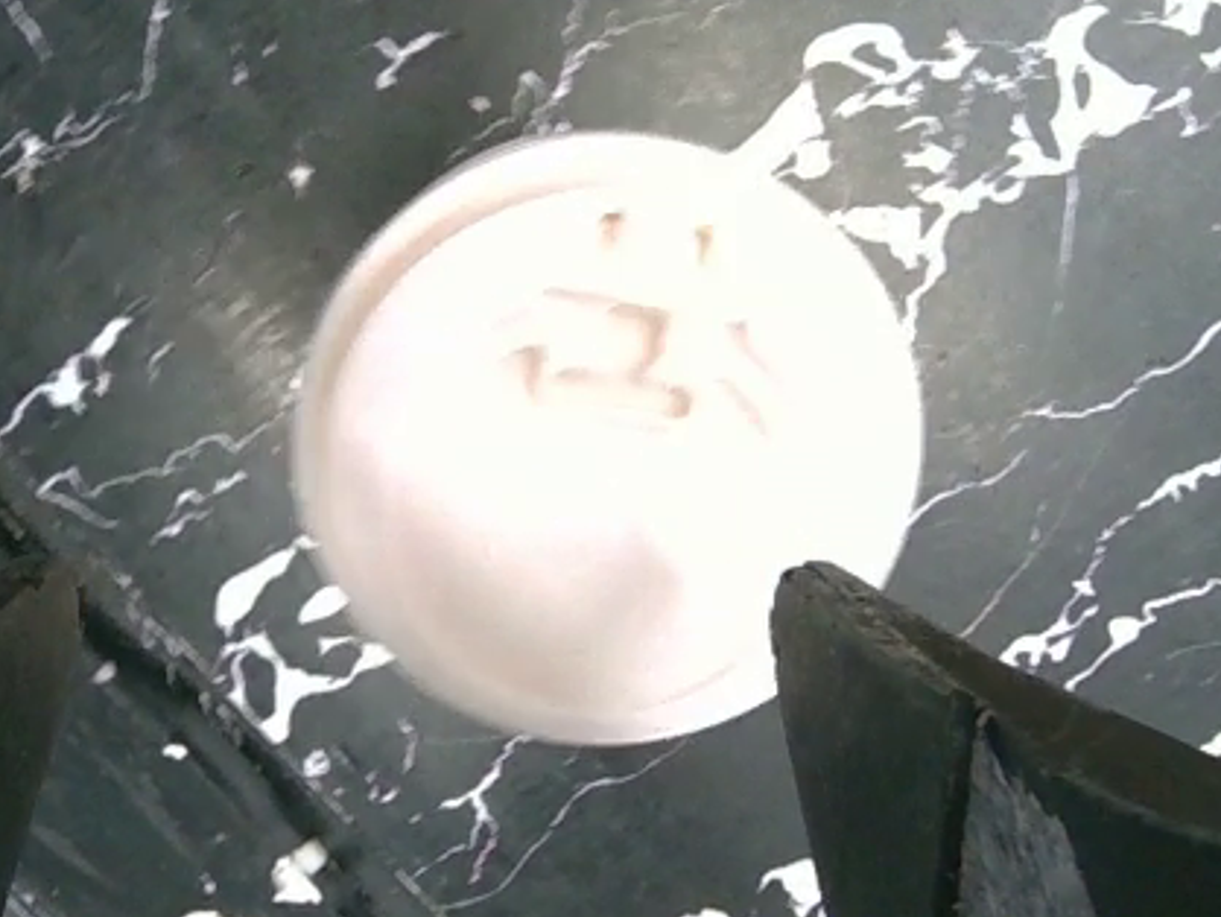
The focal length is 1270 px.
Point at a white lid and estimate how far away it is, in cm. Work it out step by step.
Pixel: (603, 430)
Edge pixels: (392, 652), (820, 213)
Size in the image = √((820 − 392)² + (652 − 213)²) = 613 px
Physical size ≈ 8.7 cm
Depth = focal length × physical size ÷ size in the image = 1270 × 8.7 ÷ 613 = 18.0 cm
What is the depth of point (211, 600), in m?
0.31
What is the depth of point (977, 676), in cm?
10.5
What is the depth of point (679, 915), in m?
0.32
